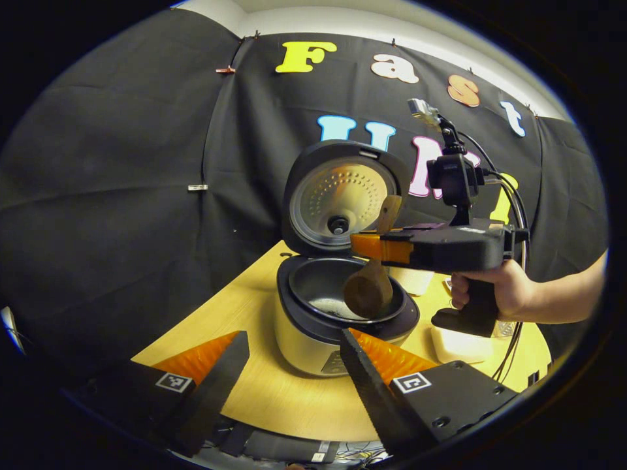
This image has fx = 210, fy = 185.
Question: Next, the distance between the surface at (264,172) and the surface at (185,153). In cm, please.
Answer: 35.0 cm

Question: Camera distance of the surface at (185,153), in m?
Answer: 0.654 m

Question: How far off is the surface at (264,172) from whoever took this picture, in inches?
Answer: 32.3 in

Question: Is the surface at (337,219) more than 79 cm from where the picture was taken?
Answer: Nope

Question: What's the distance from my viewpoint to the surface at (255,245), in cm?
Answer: 92.3 cm

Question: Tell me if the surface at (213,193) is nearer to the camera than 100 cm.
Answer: Yep

